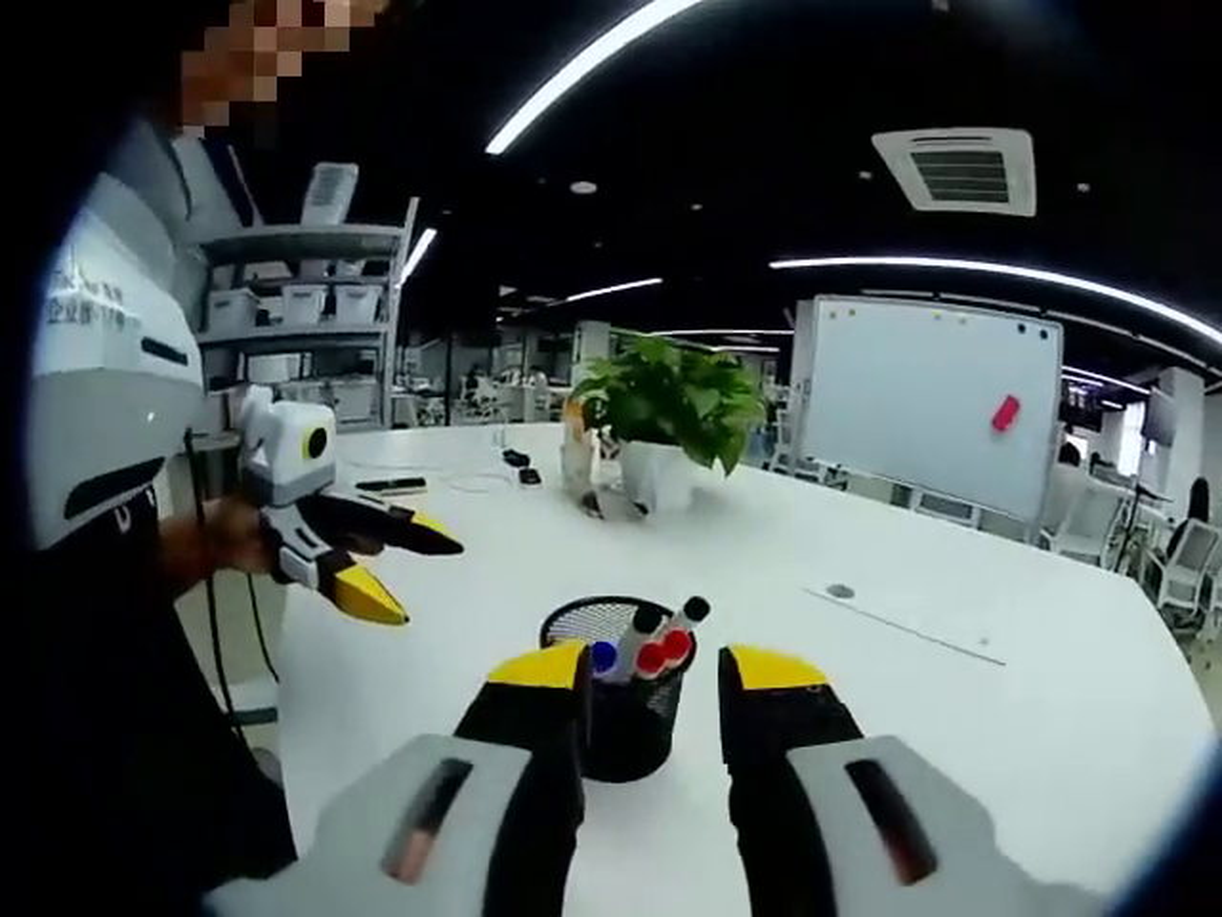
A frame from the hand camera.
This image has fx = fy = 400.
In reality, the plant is 190 mm wide.
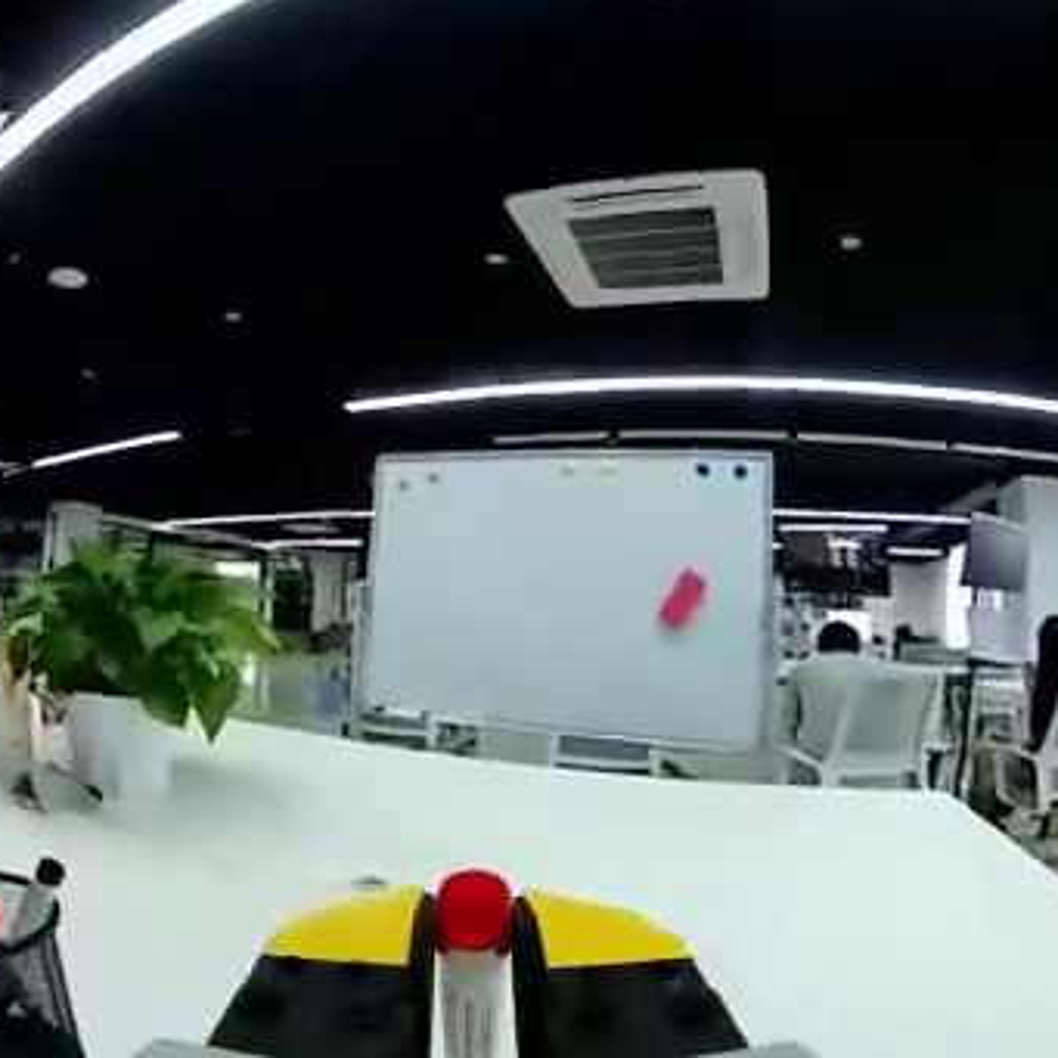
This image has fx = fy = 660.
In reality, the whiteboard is 604 mm wide.
